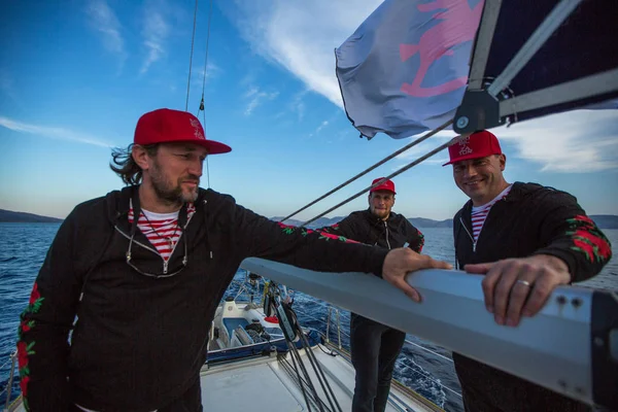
1. In this picture, how far from the camera is the black jacket with floral embroidery seen at (378,230)?
2120 millimeters
2. Depth to the black sleeve seen at (303,246), please.
1069 millimeters
3. What's the range from the camera to the red and white striped shirt seen at (162,229)?
1128 millimeters
